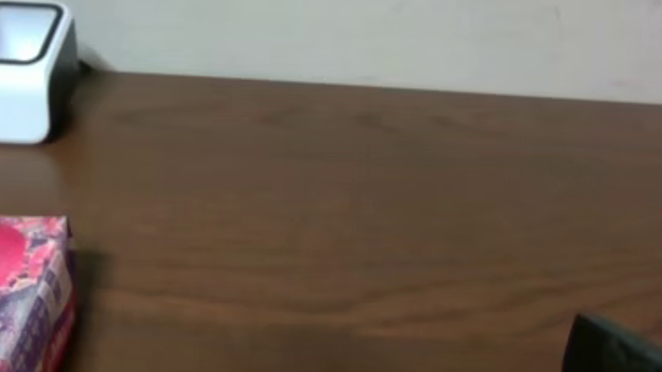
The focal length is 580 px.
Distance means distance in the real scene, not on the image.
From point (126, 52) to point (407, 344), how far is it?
1.383 ft

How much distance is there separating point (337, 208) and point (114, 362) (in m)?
0.192

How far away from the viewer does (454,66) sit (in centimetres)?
60.7

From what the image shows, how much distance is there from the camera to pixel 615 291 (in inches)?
14.91

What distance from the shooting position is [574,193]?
47.2 centimetres

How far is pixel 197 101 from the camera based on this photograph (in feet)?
1.778

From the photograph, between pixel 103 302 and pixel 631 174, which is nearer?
pixel 103 302

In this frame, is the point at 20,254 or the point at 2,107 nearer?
the point at 20,254

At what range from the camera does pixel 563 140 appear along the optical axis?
550mm

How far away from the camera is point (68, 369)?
276 millimetres

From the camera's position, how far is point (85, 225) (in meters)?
0.369

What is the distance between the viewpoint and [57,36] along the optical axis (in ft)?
1.471

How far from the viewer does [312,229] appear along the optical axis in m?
0.396

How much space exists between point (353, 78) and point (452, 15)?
4.53 inches

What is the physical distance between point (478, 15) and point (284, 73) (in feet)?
0.661

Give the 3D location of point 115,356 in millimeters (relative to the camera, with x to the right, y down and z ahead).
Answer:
(-111, 88, 286)

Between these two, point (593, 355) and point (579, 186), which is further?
point (579, 186)

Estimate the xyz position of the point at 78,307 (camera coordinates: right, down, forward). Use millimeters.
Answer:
(-142, 68, 311)

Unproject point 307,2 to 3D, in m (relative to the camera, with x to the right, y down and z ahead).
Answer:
(-0.025, -0.180, 0.560)

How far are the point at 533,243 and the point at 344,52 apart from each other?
280mm

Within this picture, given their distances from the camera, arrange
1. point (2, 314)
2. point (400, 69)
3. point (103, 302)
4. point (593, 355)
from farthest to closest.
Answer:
point (400, 69) > point (103, 302) > point (2, 314) > point (593, 355)

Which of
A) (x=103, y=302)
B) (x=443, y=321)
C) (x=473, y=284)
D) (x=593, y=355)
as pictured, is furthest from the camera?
(x=473, y=284)

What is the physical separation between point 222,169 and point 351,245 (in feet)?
0.416
